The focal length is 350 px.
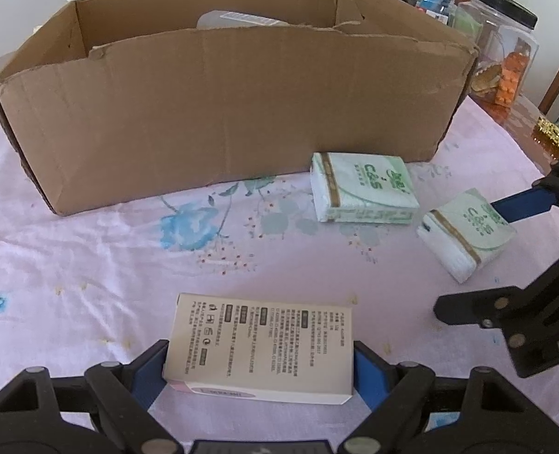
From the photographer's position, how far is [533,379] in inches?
5.92

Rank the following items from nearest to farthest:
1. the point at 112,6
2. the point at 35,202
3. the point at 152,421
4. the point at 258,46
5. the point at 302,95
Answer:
1. the point at 152,421
2. the point at 258,46
3. the point at 302,95
4. the point at 35,202
5. the point at 112,6

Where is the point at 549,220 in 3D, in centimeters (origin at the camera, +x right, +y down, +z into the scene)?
(24.3, -1.4, 23.9)

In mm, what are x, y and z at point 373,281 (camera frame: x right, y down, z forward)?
(53, 30, 187)

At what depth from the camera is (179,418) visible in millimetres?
132

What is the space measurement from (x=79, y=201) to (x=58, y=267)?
0.151 ft

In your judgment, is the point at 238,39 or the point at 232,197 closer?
the point at 238,39

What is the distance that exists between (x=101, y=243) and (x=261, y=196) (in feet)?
0.35

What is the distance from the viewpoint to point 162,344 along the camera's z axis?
0.418 feet

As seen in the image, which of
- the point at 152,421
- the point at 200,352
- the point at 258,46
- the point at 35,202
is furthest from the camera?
the point at 35,202

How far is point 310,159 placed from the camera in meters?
0.23

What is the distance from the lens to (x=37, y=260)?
6.98 inches

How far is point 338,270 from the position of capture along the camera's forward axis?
0.19 m

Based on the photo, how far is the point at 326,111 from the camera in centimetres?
19.8

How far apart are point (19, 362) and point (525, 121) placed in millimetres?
578

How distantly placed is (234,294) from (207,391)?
0.06m

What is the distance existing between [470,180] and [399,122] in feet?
0.30

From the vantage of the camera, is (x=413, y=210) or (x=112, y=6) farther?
(x=112, y=6)

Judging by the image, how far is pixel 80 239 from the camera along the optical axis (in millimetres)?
189

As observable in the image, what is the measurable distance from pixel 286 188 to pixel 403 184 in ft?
0.25

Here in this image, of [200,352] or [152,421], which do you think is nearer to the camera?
[152,421]

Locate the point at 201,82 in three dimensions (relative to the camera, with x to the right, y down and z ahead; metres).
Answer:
(-0.038, -0.074, 0.160)

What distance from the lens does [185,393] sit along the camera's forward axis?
140 millimetres
